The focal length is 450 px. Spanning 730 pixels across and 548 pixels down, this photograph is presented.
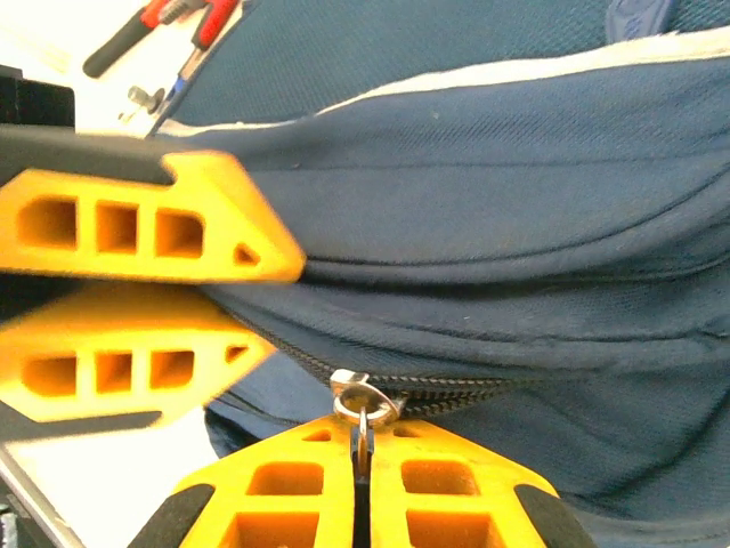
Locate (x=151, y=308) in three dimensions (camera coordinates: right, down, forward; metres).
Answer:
(-0.053, 0.009, 0.111)

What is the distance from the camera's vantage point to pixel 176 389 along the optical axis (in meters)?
0.105

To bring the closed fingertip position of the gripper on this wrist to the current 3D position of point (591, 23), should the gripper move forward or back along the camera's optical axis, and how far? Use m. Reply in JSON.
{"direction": "forward", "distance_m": 0.042}

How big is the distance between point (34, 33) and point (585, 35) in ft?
2.388

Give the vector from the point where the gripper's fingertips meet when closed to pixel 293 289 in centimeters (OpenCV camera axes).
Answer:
(-1.6, -3.0, 0.8)

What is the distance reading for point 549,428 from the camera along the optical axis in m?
0.124

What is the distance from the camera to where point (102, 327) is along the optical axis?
0.099m

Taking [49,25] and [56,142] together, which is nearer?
[56,142]

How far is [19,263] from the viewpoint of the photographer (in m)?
0.087

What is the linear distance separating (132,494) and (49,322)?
1.100ft

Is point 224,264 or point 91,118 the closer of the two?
point 224,264

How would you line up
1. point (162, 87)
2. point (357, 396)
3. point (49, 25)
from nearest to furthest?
point (357, 396), point (162, 87), point (49, 25)

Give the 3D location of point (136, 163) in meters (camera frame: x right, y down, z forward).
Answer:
(-0.045, -0.021, 0.088)

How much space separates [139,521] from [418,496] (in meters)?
0.382

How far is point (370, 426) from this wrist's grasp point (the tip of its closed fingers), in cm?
1.5

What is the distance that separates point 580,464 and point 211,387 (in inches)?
4.01

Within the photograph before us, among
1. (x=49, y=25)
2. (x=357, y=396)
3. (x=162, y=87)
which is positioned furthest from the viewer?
(x=49, y=25)

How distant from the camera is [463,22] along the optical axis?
0.503ft

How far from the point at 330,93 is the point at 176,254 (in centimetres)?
10.1

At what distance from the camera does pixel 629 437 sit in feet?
0.389

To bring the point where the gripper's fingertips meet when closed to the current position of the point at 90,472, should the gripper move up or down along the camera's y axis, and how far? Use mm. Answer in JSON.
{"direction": "down", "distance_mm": 145}

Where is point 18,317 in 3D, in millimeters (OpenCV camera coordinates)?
(-75, 10, 98)

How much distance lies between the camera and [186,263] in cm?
9.7

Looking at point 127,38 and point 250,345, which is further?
point 127,38

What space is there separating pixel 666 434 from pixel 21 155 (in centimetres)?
15.9

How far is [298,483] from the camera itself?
7.3cm

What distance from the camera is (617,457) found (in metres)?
0.121
